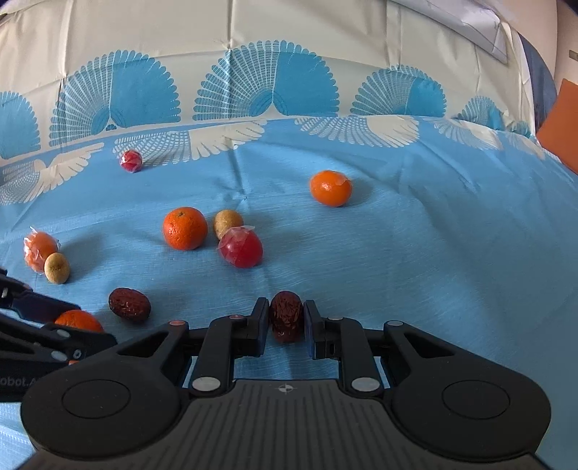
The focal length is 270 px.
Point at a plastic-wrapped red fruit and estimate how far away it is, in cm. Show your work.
Position in the image: (240, 247)
Opposite edges: (218, 251), (262, 244)
Span in the image = √((262 - 218)² + (251 - 244)²) = 45 px
Physical span ≈ 3.3 cm
Depth = focal length × physical span / span in the image = 270 × 3.3 / 45 = 19.8 cm
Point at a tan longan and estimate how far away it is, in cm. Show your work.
Position in the image: (227, 223)
Opposite edges: (213, 230), (238, 213)
Span in the image = √((238 - 213)² + (230 - 213)²) = 30 px
Physical span ≈ 2.5 cm
Depth = focal length × physical span / span in the image = 270 × 2.5 / 30 = 22.5 cm
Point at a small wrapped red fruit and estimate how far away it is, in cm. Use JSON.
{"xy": [130, 160], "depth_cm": 30.0}
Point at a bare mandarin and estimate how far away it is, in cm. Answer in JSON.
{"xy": [184, 228], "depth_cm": 20.0}
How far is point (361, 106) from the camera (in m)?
0.487
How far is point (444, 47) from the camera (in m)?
0.442
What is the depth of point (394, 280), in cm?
18.6
